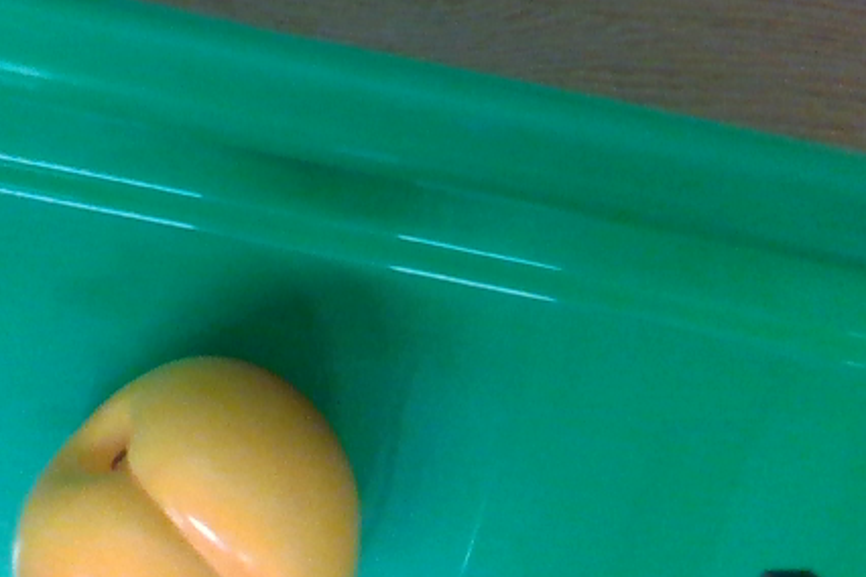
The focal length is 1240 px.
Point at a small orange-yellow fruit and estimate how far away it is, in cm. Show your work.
Pixel: (196, 510)
Endpoints: (31, 494), (356, 494)
Size in pixels = 356 - 31 = 325 px
Physical size: about 5.8 cm
Distance = focal length * physical size / size in pixels = 1240 * 5.8 / 325 = 22.1 cm
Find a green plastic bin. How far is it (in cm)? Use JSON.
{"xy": [633, 358], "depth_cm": 26.5}
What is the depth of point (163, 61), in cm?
13.4
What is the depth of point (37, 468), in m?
0.258
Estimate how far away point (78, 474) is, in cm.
22.2
